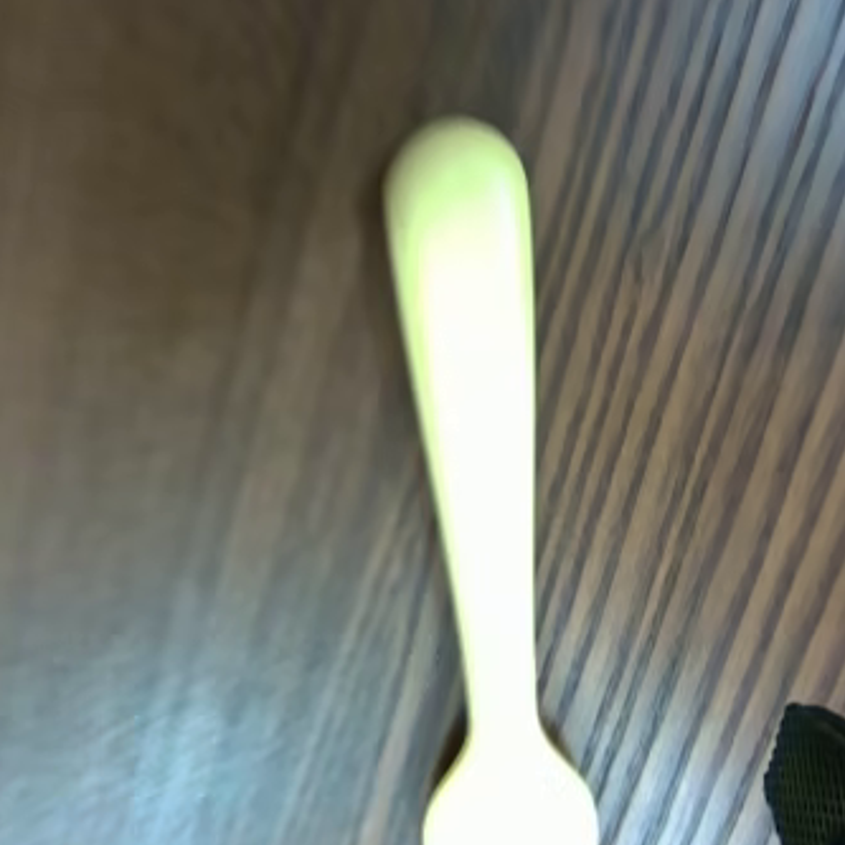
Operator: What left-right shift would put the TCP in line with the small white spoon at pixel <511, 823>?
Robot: Around 1.1 inches right.
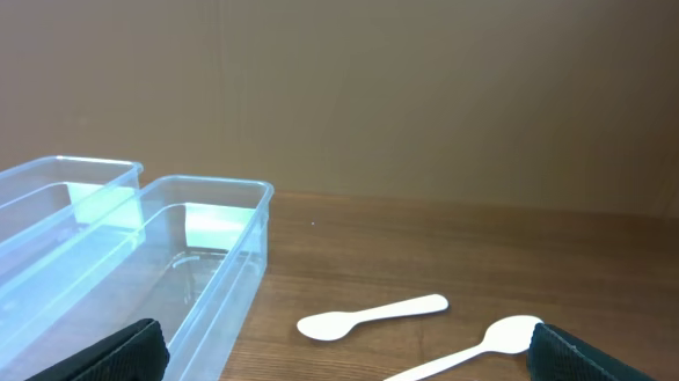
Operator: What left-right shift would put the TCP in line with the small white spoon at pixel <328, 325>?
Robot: Around 0.7 inches left.
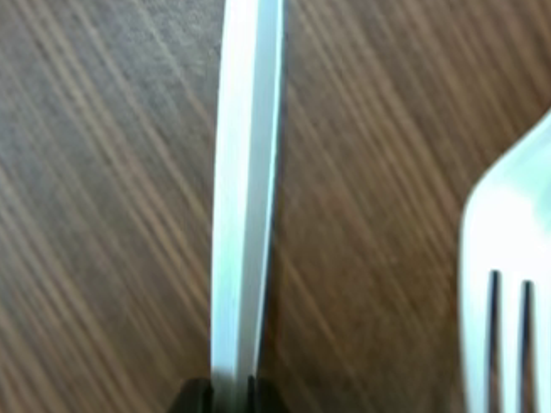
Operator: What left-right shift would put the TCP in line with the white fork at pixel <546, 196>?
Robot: Around 2.3 inches right.
